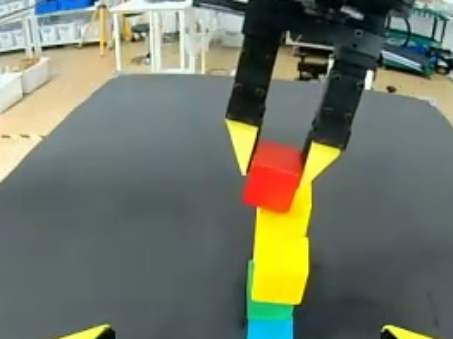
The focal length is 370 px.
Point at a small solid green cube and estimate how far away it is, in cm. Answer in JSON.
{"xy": [259, 310], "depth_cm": 23.0}
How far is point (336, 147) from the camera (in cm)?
21.6
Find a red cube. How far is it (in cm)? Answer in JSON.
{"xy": [274, 172], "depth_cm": 22.0}
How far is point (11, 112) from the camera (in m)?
2.33
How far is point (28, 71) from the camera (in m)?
2.55
